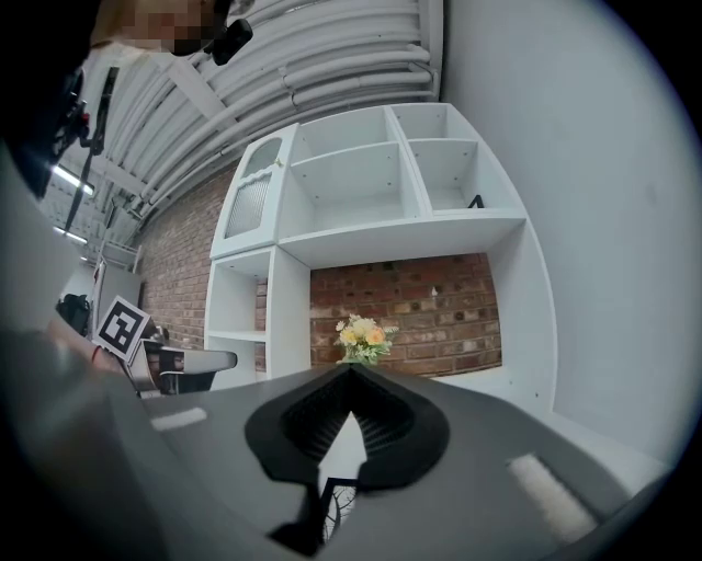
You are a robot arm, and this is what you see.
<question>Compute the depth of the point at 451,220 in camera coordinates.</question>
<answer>Approx. 337 millimetres.</answer>
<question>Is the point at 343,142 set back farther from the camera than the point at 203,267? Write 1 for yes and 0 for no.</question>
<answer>0</answer>
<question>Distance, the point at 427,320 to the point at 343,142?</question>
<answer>Approx. 882 millimetres.</answer>
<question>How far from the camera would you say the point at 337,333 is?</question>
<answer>Approx. 638 millimetres.</answer>
